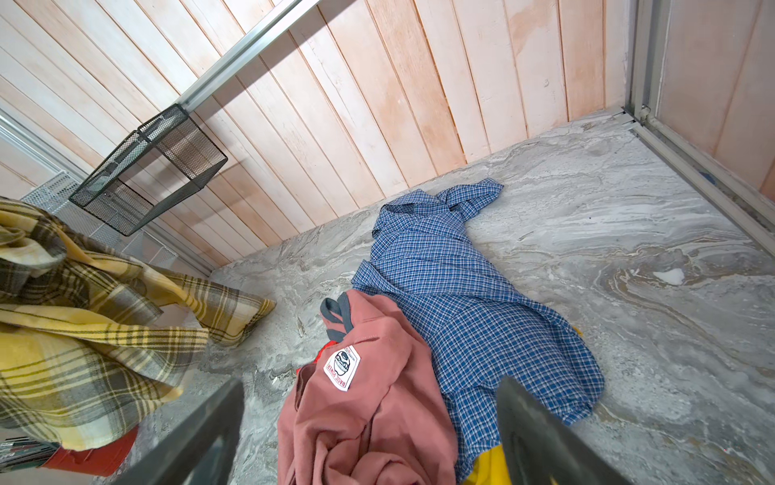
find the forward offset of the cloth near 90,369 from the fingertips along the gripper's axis roughly 16.3 cm
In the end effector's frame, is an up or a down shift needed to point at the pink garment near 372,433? down
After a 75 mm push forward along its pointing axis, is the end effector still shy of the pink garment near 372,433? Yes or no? yes
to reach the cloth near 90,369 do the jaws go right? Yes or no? no
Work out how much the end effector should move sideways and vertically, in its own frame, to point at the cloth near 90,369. left by 32.8 cm and down by 18.9 cm
